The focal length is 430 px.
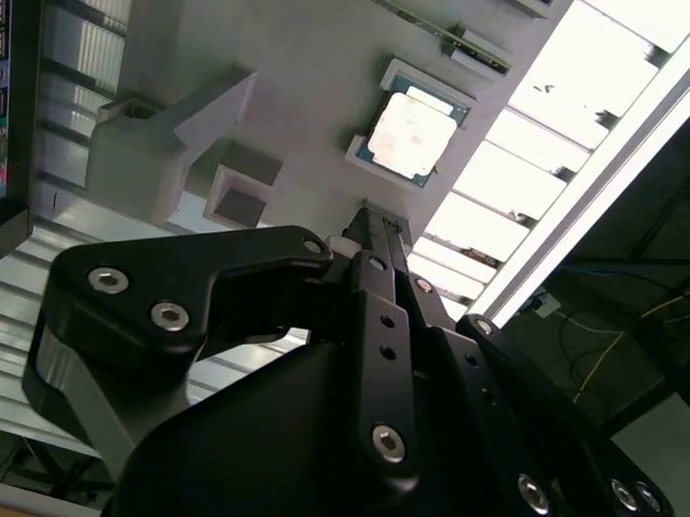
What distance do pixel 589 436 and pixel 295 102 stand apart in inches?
9.08

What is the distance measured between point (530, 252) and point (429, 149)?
0.123 meters

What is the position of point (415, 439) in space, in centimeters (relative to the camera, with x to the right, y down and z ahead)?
(1.1, 2.8, 6.6)

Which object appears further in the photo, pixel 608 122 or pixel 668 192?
pixel 668 192

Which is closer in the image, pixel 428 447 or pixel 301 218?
pixel 428 447

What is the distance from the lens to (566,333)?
1435mm

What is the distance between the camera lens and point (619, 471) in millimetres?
82

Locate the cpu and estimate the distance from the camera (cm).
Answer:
(411, 136), 25.3 cm

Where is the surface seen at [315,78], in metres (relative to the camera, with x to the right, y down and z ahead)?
(-0.017, -0.106, 0.252)

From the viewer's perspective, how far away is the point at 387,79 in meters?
0.238

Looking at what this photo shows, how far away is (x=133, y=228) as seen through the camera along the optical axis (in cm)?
31.9

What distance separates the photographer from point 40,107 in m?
0.265

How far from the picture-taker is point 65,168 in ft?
0.968

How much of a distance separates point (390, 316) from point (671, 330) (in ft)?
5.546

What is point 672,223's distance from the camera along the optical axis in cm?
116.7

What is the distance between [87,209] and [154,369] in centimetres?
29.7

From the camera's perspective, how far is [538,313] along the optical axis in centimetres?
136.1

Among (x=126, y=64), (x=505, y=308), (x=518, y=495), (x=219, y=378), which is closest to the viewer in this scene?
(x=518, y=495)
